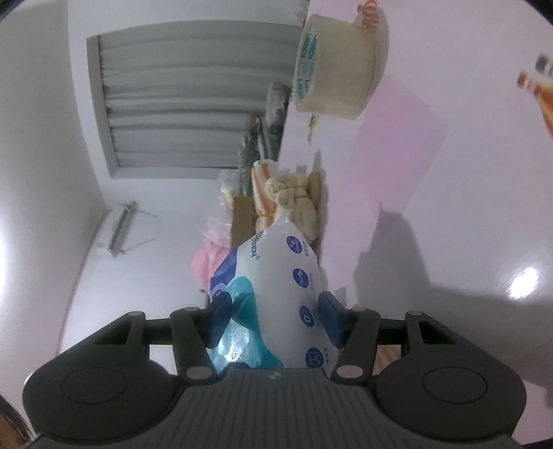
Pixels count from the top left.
Measured from the camera, the surface at (128, 132) is 2.79 meters away.
The estimated depth of the surface at (290, 325) from the camera is 0.12 meters.
The image puts the surface at (200, 155) at a depth of 3.22 meters.
The depth of the surface at (423, 193) is 0.13 meters.
